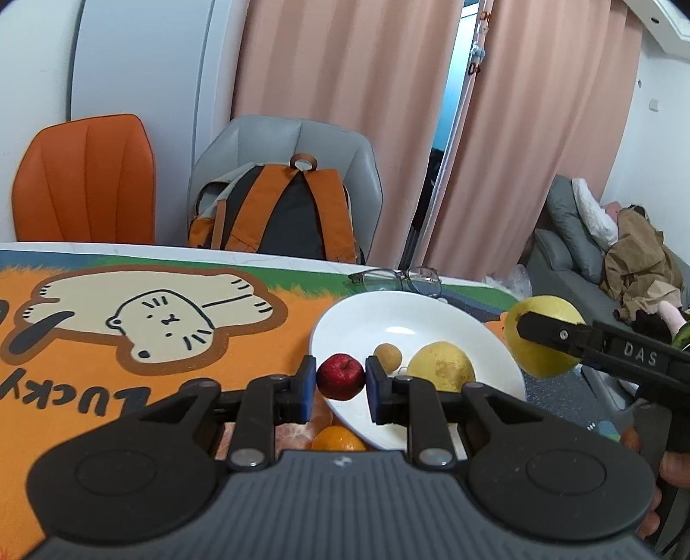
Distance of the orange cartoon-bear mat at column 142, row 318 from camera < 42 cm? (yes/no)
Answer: yes
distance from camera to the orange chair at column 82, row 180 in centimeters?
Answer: 67
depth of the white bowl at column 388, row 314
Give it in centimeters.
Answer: 34
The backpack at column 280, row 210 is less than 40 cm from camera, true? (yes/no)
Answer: no
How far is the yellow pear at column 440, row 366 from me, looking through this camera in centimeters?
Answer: 23
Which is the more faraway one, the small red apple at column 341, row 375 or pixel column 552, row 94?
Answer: pixel column 552, row 94
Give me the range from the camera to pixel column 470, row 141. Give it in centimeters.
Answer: 139
